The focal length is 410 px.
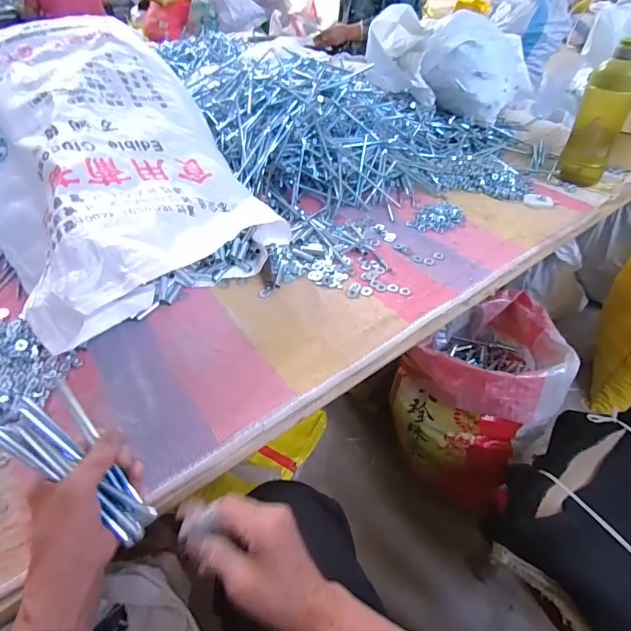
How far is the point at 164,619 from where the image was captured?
475mm

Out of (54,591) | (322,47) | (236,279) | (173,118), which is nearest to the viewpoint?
(54,591)

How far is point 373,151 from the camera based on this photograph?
0.897 m

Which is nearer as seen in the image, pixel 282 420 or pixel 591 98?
pixel 282 420

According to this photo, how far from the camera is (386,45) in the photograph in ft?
3.195

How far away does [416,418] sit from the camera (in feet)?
2.590

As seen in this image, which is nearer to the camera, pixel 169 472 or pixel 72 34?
pixel 169 472

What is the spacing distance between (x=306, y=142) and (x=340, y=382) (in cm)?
53.9

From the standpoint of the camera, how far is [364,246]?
0.736 meters

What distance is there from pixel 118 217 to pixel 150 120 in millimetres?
281

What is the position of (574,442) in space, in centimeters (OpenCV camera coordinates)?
(43.0, 21.0, 66.7)

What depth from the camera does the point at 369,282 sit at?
0.679 meters

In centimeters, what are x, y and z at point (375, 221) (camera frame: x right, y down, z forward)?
(12.0, -18.8, 80.0)

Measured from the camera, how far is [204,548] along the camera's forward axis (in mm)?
349

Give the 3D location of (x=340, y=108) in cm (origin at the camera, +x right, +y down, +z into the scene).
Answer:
(5.8, -46.6, 89.8)

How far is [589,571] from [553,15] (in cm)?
168.4

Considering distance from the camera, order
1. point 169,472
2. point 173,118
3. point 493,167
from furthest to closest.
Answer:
point 493,167 → point 173,118 → point 169,472

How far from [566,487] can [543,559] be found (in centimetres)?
12.3

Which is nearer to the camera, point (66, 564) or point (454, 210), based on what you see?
point (66, 564)

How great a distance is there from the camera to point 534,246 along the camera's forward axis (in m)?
0.719

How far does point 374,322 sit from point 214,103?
63.8 centimetres

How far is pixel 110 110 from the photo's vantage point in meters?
0.723

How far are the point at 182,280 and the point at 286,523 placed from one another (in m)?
0.450
